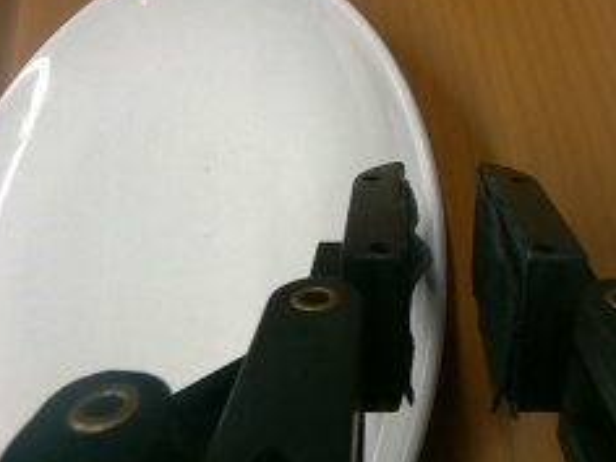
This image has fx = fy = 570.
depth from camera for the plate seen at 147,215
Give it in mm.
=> Around 184 mm.
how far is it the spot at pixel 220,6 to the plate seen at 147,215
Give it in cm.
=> Around 6.6 cm.
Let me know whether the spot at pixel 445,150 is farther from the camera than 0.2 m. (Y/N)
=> N.
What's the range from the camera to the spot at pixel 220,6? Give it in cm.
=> Around 16.9 cm.
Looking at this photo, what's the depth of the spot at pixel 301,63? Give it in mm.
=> Around 149 mm.
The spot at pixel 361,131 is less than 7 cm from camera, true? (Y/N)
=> N.
